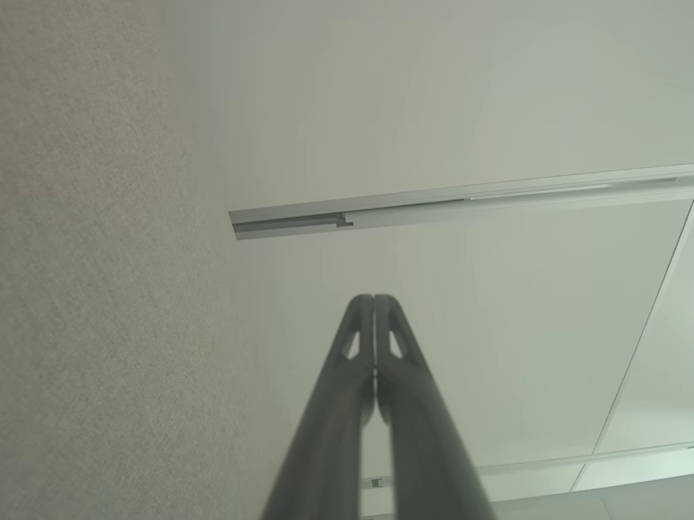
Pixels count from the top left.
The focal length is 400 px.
Depth ordering question: the spot at [586, 33] in front of the spot at [282, 251] relative to the camera? Answer yes or no.
Answer: yes
How much farther from the viewer is the spot at [329, 226] than the spot at [197, 170]? A rough figure will do. Write numbers in words.
Answer: forty-six centimetres
Is the camera more than 50 centimetres away from the spot at [461, 283]? Answer yes or no.
Answer: yes
